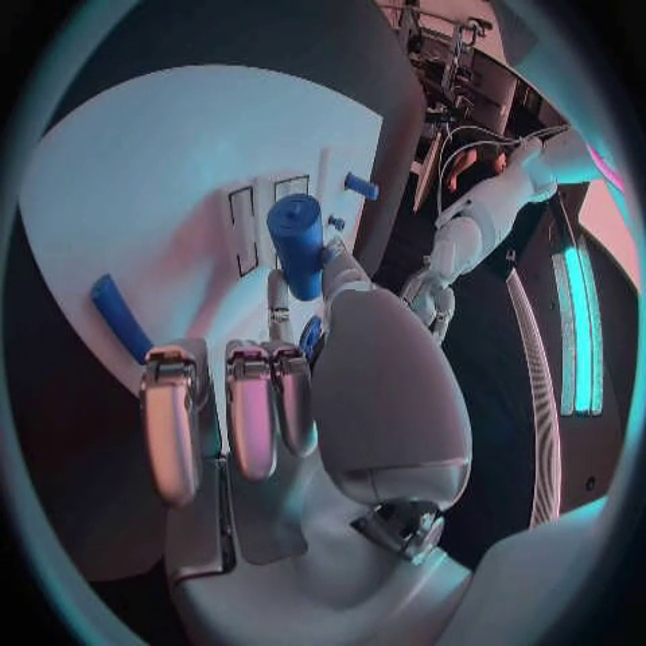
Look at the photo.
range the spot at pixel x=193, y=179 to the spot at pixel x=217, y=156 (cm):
1.9
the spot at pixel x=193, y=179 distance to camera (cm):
7.9
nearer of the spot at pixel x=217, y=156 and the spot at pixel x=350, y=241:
spot at pixel x=217, y=156
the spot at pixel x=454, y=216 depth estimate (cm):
29.4
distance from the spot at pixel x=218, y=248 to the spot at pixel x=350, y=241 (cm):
26.5
